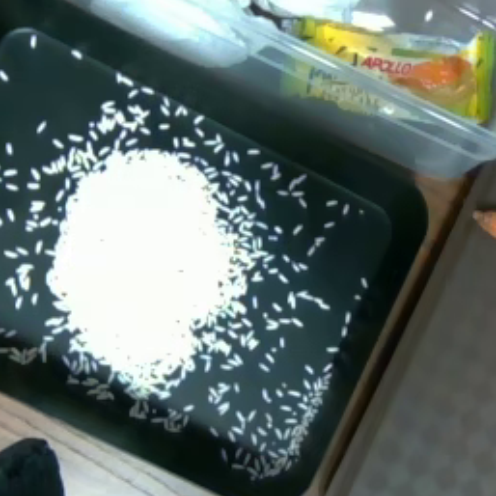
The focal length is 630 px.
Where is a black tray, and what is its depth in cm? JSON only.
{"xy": [20, 64], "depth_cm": 35.2}
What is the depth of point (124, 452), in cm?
32.0
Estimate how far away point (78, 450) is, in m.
0.33
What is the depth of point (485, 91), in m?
0.38
